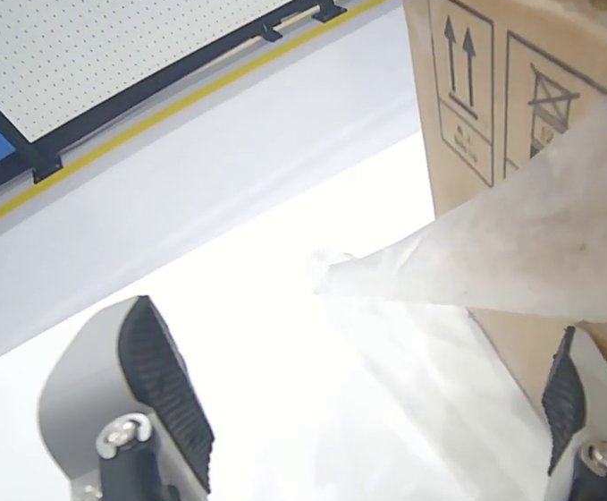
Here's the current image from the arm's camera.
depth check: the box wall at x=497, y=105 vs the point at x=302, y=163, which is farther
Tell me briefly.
The point at x=302, y=163 is the more distant one.
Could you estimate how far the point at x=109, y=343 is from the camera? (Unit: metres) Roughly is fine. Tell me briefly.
The camera is 0.1 meters from the point at x=109, y=343.
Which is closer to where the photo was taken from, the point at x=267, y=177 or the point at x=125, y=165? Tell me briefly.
Pretty sure it's the point at x=267, y=177.
